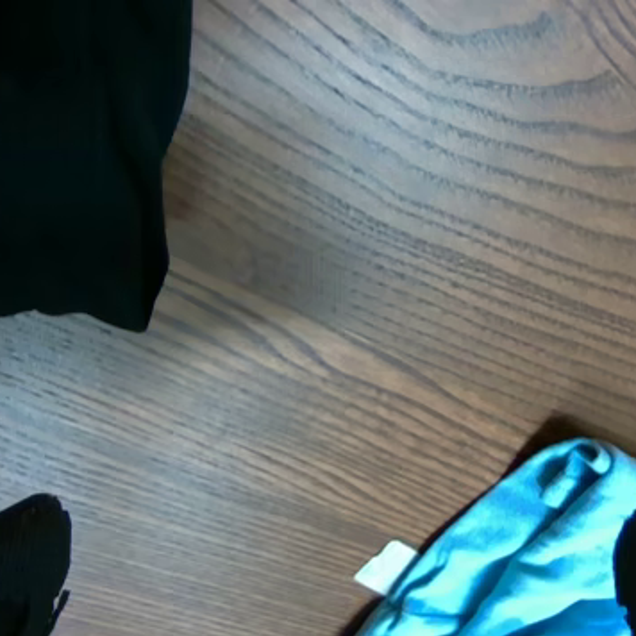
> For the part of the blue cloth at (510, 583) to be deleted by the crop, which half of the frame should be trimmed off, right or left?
right
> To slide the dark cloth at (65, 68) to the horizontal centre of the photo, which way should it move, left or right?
right
